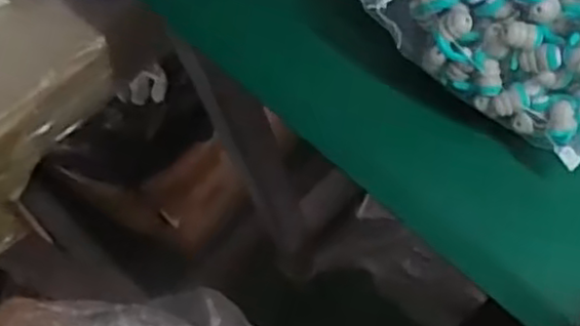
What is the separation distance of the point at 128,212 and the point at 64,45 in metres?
0.419

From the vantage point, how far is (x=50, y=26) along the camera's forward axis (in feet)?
1.858

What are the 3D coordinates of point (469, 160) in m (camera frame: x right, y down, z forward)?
(0.093, -0.001, 0.363)

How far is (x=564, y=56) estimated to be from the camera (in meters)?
0.325

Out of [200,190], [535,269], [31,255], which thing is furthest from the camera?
[200,190]

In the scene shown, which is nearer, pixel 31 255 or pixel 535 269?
pixel 535 269

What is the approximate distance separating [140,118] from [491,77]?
0.574m

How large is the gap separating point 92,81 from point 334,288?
654 mm

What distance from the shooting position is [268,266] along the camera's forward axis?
1076mm

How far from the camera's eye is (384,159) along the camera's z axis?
373mm

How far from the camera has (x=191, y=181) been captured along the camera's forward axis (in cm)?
95.2

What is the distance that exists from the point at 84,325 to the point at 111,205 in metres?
0.230

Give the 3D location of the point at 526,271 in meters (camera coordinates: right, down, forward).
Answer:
(0.120, 0.055, 0.358)

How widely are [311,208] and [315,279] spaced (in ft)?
0.598

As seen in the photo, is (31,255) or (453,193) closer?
(453,193)

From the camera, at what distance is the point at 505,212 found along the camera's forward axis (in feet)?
1.179

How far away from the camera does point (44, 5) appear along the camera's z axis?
0.557m

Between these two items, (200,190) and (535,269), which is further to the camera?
(200,190)

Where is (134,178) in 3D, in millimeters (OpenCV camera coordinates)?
(-176, 17, 866)

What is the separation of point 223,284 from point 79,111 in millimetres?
538

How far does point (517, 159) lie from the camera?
362 millimetres

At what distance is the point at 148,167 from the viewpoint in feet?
2.847

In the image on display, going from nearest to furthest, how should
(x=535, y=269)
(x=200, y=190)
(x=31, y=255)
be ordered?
(x=535, y=269)
(x=31, y=255)
(x=200, y=190)
